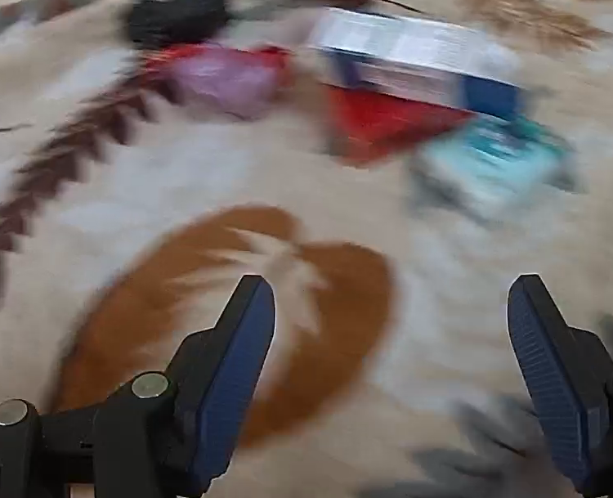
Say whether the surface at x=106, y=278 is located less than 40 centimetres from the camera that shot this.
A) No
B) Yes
B
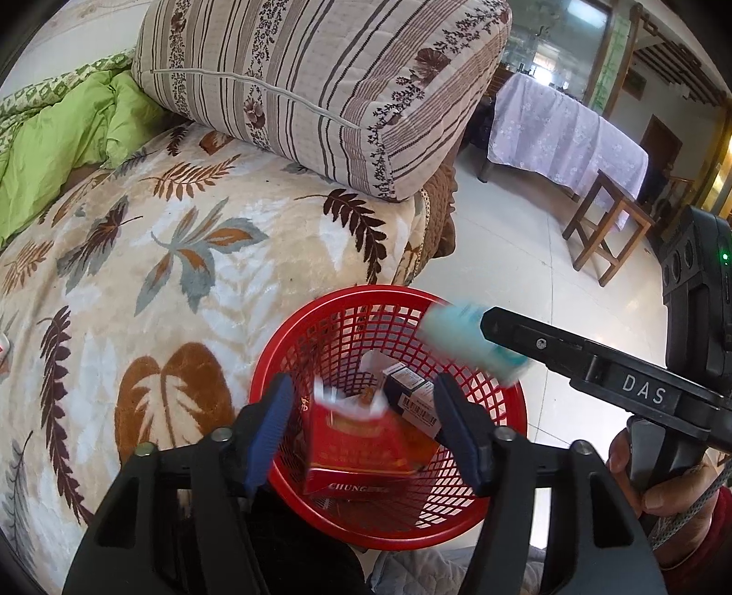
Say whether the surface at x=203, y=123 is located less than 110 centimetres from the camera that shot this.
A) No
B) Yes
B
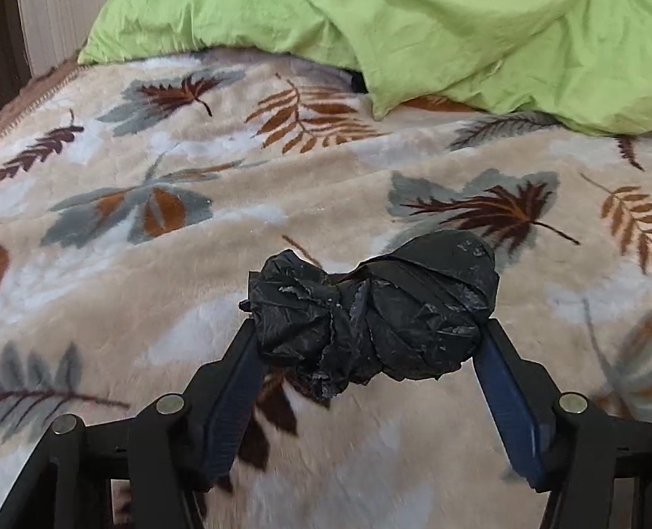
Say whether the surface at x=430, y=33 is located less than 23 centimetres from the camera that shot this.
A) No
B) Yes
A
